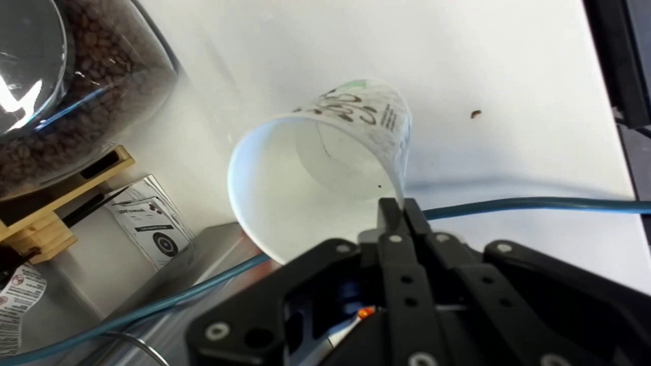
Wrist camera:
How far does the camera sit from pixel 115,162, in cm? Roughly is fine. Format: JSON
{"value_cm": 46}

How much more depth does pixel 114,244 have than pixel 448,344, in cm? Roughly is fine. Format: JSON
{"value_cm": 46}

i need the depth for pixel 211,261
Measure in cm. Roughly is fine. Format: JSON
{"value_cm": 39}

